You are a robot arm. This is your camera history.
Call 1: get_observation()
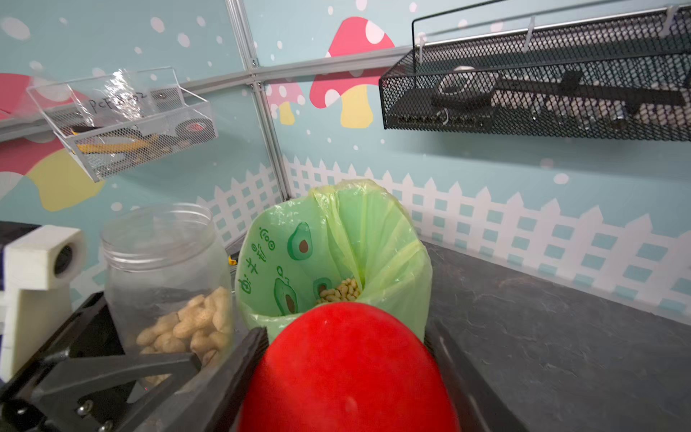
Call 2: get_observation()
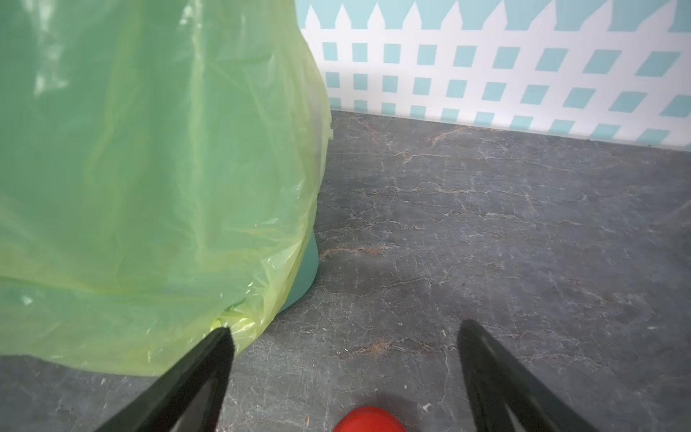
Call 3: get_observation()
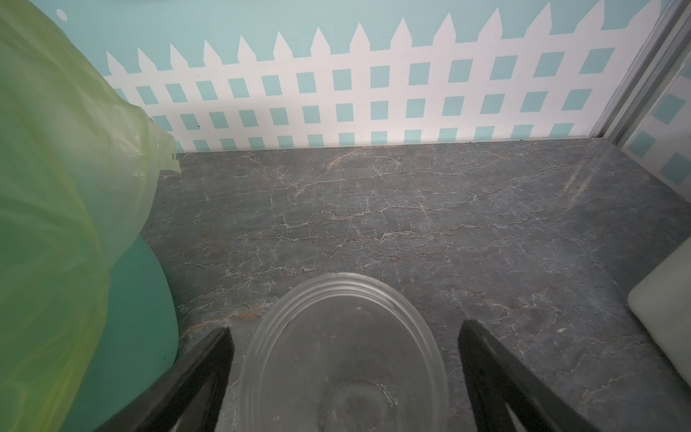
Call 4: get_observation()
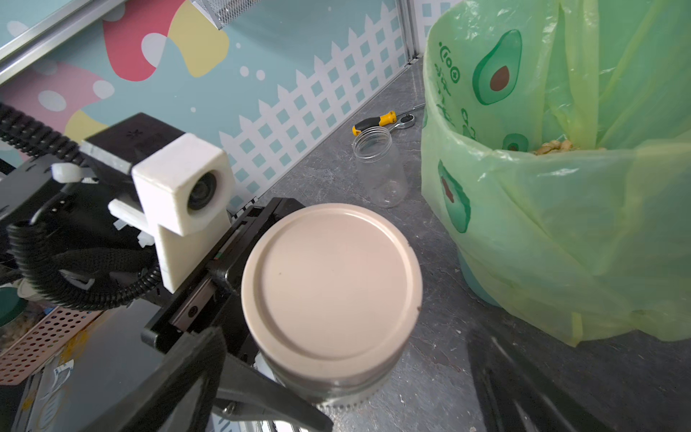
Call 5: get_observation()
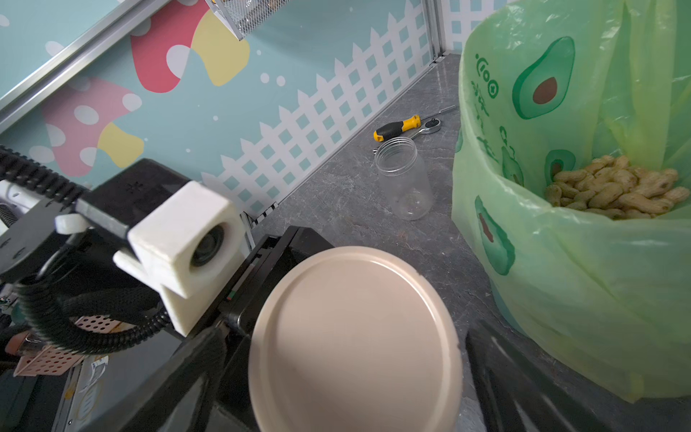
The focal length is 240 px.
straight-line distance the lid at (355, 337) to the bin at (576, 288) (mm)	115
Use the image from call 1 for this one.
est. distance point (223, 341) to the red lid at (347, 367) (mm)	160
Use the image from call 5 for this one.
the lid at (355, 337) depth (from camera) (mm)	99
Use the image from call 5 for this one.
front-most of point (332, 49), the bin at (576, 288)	bin at (576, 288)
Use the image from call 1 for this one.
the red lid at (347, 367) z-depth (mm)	81
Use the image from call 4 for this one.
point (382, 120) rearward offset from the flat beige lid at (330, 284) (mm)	473
